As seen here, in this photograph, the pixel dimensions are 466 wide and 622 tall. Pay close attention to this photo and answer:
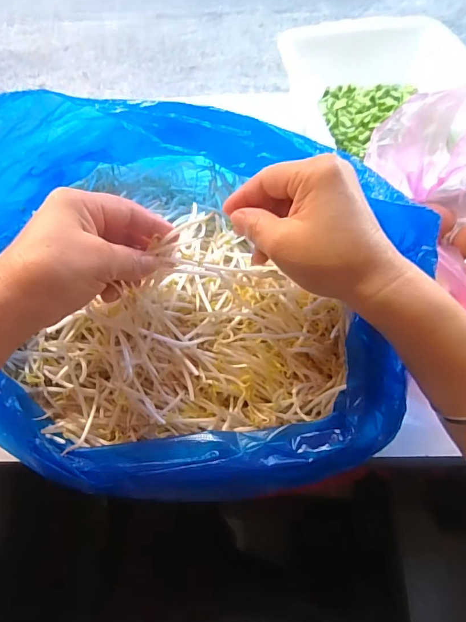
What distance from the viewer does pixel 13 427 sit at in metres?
0.297

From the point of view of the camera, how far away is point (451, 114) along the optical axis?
43.7cm

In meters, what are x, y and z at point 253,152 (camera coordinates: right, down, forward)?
(0.015, -0.129, 0.384)

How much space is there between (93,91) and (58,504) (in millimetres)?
2379

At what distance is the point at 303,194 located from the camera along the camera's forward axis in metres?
0.274

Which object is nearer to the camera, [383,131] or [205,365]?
[205,365]

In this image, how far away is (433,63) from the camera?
0.751m

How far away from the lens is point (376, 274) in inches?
10.30

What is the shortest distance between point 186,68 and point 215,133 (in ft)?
7.674

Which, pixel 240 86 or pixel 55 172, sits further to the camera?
pixel 240 86

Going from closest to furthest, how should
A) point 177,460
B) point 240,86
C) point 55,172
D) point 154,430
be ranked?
point 177,460
point 154,430
point 55,172
point 240,86

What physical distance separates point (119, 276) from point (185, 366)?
0.316 feet

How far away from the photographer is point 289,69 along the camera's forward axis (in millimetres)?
692

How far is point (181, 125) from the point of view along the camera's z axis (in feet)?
1.256

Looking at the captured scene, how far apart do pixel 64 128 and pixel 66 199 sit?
172mm

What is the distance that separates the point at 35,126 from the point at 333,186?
0.896ft

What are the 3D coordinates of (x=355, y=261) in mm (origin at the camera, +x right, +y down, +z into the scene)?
(69, -26, 260)

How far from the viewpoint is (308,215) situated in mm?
266

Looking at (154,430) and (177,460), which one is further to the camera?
(154,430)

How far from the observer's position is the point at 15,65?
2.401 meters

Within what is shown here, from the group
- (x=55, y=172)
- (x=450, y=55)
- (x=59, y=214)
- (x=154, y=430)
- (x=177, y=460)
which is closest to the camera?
(x=59, y=214)

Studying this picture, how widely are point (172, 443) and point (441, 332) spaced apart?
0.190 metres

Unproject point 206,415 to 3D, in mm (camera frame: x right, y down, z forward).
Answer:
(-22, 87, 335)
